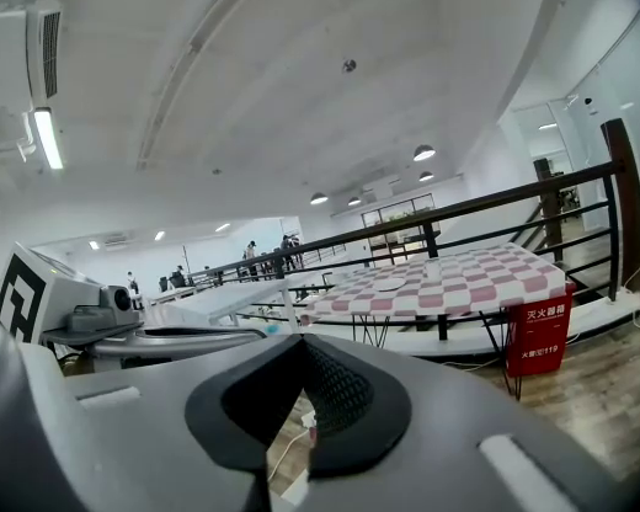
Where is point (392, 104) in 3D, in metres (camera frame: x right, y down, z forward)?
(1.545, -3.067, 3.004)

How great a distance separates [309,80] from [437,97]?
2.810 m

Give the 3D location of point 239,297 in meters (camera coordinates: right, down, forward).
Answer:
(-0.610, 0.323, 1.331)

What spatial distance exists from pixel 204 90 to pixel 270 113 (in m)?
1.247

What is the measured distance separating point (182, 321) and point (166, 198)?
2.885 metres

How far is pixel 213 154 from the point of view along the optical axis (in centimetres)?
321.7

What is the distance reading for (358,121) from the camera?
345.4 centimetres

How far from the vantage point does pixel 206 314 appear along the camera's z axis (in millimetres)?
1028

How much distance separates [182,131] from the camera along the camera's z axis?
2.245m

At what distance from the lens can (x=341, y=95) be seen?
2.661 m

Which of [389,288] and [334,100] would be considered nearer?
[389,288]

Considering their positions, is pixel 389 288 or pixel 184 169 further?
pixel 184 169

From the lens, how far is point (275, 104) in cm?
253.0

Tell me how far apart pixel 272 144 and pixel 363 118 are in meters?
2.099

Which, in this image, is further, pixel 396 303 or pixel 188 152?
pixel 188 152

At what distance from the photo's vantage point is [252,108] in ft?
8.105

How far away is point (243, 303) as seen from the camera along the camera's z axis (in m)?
1.249

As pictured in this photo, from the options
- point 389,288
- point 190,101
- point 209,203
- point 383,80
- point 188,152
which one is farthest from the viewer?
point 209,203

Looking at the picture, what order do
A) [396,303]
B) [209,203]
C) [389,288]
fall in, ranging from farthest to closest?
[209,203] > [389,288] > [396,303]

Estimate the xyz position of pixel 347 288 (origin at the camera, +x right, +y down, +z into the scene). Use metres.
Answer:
(0.146, 0.173, 0.977)

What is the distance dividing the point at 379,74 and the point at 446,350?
3.865m

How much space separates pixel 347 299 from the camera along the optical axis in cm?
81.2

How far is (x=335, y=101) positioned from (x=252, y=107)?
5.001ft
